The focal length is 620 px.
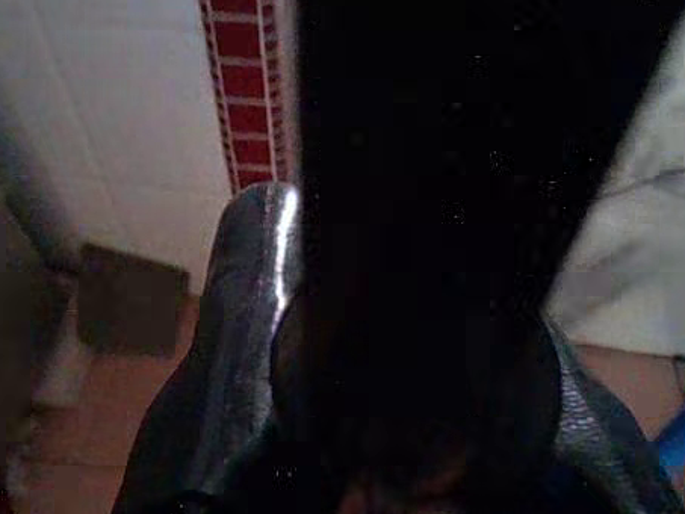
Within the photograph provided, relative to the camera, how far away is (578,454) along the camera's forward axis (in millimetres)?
63

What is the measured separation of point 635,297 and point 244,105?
28.37 inches

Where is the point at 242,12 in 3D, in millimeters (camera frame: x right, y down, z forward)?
(-95, -232, 579)

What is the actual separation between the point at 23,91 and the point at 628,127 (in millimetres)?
797

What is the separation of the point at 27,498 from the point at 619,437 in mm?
928

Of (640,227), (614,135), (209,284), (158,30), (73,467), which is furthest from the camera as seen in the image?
(640,227)

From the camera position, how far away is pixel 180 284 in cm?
93.9

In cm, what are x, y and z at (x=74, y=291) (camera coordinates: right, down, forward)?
(-40.5, 5.0, 92.3)

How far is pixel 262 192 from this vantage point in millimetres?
94

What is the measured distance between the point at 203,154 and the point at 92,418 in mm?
421

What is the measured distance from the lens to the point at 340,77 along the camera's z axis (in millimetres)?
49

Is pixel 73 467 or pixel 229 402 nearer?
pixel 229 402

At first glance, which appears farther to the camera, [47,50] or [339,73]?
[47,50]

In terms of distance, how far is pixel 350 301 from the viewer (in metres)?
0.058

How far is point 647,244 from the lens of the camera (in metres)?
1.091

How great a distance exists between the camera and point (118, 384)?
904 mm

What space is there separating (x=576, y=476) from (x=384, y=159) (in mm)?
37

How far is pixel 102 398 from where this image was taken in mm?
892

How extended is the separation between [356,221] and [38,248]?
1.025 meters

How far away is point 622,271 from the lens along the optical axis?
1054 mm

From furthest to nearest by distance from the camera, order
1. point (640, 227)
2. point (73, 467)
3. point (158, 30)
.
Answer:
point (640, 227) > point (73, 467) > point (158, 30)

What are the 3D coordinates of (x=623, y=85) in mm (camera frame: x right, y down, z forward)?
(21, -13, 47)

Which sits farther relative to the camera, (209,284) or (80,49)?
(80,49)
